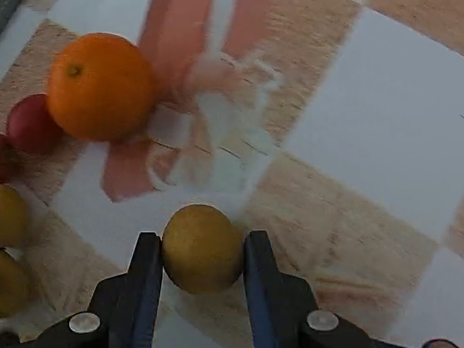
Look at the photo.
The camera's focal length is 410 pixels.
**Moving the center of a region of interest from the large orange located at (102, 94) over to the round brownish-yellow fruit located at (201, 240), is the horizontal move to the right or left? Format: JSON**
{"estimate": "right"}

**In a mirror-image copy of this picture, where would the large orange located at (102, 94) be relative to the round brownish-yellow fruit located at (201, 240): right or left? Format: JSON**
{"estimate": "right"}

